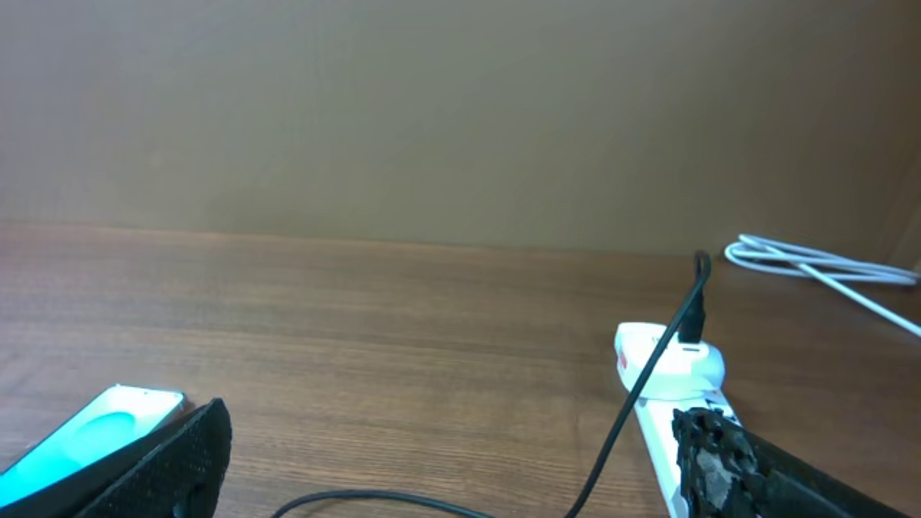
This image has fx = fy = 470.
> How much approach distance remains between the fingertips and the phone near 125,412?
approximately 18.8 cm
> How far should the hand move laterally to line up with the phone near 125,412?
left by 24.4 cm
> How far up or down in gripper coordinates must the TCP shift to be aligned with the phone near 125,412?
down by 17.3 cm
